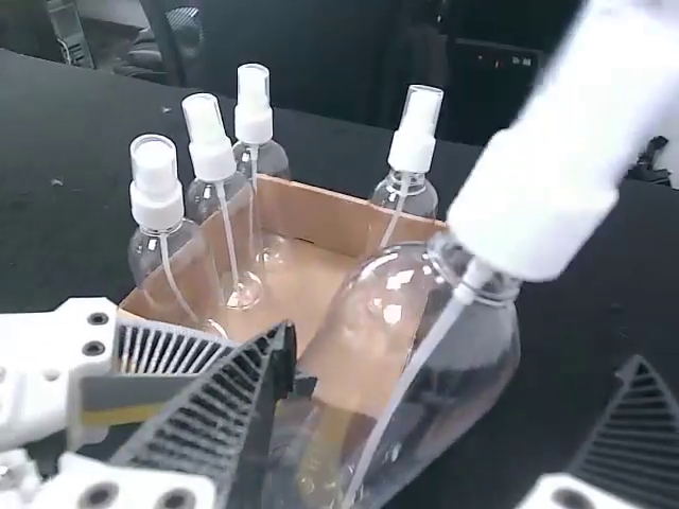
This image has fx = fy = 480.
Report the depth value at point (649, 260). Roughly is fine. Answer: 0.34 metres
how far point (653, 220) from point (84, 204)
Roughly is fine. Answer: 0.43 metres
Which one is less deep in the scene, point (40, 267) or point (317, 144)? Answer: point (40, 267)
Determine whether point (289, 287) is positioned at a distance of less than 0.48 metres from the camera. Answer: yep
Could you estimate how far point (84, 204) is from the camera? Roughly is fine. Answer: 0.37 metres
